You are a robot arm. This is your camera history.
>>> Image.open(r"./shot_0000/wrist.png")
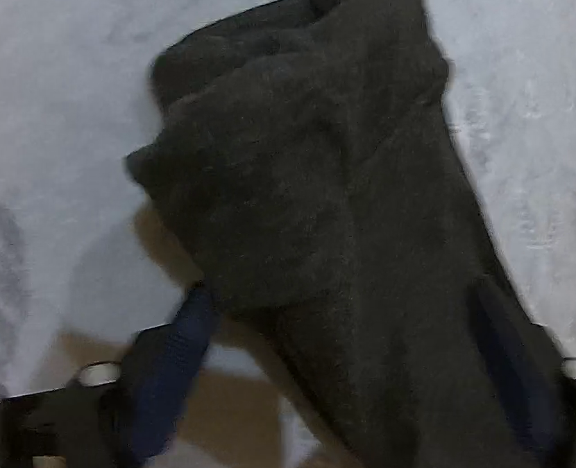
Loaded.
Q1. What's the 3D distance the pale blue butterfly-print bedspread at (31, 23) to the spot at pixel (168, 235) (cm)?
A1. 8.7 cm.

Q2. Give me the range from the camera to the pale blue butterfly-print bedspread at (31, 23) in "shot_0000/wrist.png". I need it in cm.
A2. 11.1 cm.

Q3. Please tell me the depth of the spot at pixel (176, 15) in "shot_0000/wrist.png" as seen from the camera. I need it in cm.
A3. 14.6 cm.

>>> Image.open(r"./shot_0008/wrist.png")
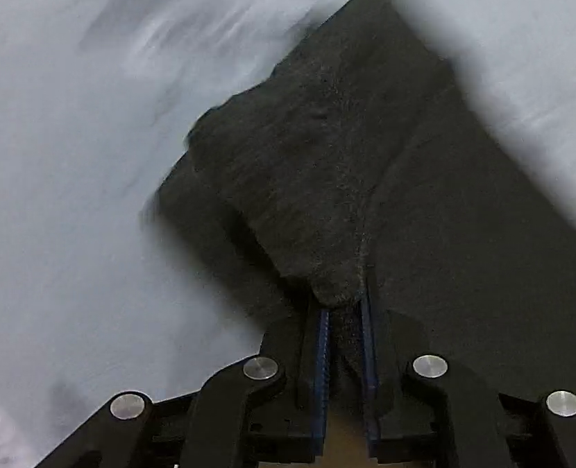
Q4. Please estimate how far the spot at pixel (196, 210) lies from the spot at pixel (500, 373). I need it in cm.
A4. 16.1 cm.

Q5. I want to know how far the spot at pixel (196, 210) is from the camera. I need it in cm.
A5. 15.8 cm.

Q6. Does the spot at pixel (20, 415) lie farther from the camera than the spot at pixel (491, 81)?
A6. No.

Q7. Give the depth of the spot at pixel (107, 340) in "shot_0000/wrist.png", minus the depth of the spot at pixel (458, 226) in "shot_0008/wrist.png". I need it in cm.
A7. -5.9 cm.

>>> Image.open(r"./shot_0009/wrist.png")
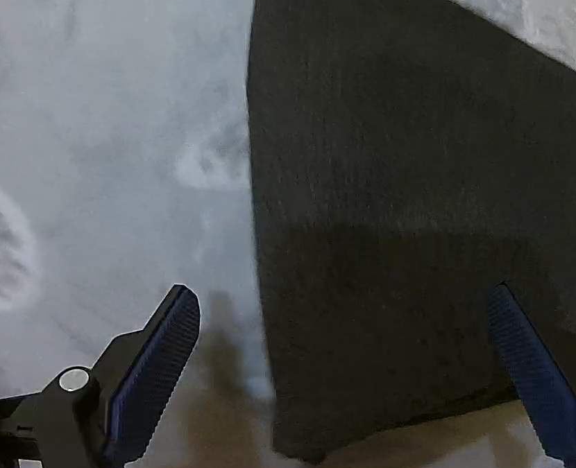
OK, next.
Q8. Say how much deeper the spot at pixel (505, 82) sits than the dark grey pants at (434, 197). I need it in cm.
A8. 4.7 cm.

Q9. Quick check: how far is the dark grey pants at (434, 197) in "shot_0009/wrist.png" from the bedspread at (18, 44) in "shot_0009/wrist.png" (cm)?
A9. 19.0 cm.

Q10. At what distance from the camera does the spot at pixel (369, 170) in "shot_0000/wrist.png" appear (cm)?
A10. 19.7 cm.

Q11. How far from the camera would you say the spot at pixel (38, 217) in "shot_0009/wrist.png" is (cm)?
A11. 12.5 cm.

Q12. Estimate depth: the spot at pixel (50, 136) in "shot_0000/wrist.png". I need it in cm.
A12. 12.0 cm.

